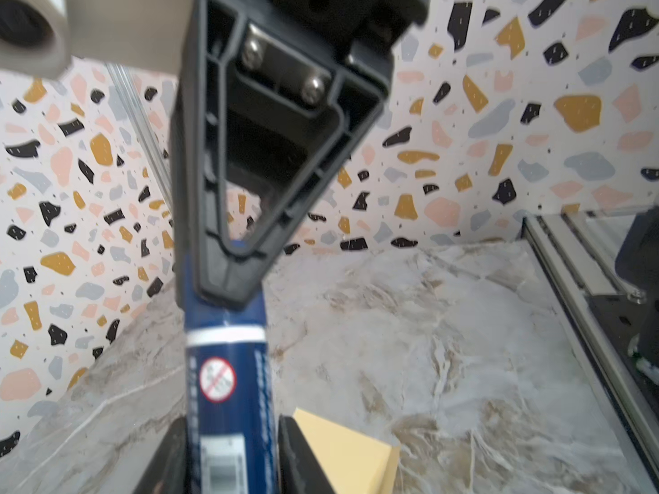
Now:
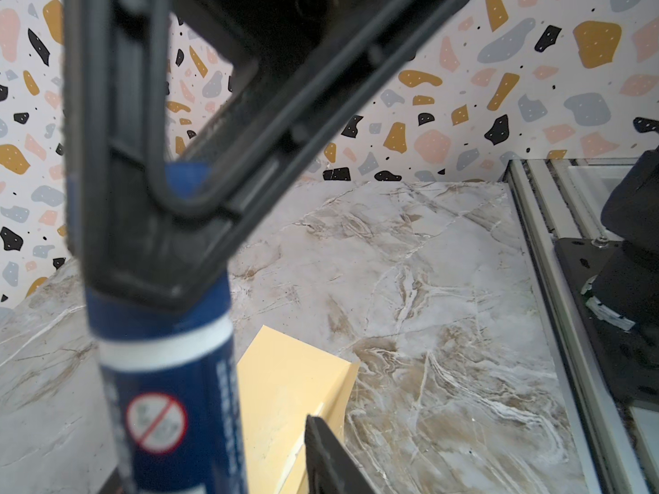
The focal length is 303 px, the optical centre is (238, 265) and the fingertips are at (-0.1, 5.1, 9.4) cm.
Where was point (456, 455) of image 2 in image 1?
out of view
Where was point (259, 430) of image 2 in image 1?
out of view
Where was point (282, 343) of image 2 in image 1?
[318, 427]
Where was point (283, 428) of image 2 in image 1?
out of view
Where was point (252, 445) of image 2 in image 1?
out of view
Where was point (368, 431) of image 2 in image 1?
out of view
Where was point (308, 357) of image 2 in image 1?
[346, 441]
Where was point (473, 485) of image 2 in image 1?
out of view
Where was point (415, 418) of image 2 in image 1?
out of view
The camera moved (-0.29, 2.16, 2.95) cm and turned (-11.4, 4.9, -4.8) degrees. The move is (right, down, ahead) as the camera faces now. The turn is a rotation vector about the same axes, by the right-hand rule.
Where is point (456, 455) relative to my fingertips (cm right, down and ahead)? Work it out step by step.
In image 1: out of view, so can't triangulate
Depth by eye ~ 24.6 cm
Right of the camera ~ 17.8 cm
Down from the camera ~ 14.4 cm
Offset = (right, down, depth) - fingertips = (17.8, 14.4, 24.6) - (-0.1, 5.1, 9.4) = (17.9, 9.3, 15.2) cm
Between the fingers? no
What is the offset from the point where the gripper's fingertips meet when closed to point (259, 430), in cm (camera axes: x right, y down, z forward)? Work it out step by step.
In image 1: out of view, so can't triangulate
Depth by eye ~ 29.0 cm
Right of the camera ~ 2.1 cm
Down from the camera ~ 14.7 cm
Offset = (right, down, depth) - fingertips = (2.1, 14.7, 29.0) - (-0.1, 5.1, 9.4) = (2.2, 9.6, 19.6) cm
Between the fingers? no
